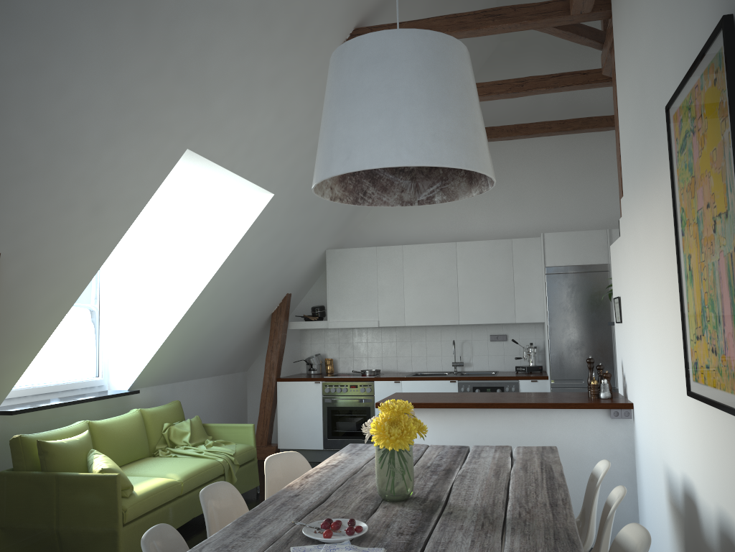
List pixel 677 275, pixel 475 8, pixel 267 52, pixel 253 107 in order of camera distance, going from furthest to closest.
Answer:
1. pixel 475 8
2. pixel 253 107
3. pixel 267 52
4. pixel 677 275

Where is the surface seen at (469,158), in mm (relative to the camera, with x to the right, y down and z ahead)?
(347, -401, 2172)

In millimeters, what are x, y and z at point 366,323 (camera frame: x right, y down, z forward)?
(-12, 537, 7156)

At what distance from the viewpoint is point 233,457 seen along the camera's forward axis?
17.1 feet

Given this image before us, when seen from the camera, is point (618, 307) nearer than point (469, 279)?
Yes

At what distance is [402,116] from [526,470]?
166cm

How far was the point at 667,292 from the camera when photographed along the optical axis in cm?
291

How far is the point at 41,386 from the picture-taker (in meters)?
4.86

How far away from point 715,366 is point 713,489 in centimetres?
51

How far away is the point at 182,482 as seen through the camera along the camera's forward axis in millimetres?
4442

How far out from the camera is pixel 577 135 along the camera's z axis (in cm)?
723

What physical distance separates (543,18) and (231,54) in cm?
213

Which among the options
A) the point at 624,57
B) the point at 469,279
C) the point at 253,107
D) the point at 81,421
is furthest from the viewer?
the point at 469,279

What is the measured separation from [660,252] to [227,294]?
4.00m

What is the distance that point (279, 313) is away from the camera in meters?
7.27

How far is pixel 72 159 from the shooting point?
328 centimetres

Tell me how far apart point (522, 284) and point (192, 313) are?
3426 mm

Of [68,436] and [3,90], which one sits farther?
[68,436]

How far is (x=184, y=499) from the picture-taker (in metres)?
4.45

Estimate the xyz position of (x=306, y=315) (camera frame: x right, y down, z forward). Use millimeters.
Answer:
(-724, 475, 7596)

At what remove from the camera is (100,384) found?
5.52 m

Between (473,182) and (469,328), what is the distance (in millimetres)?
4917

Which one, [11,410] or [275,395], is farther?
[275,395]
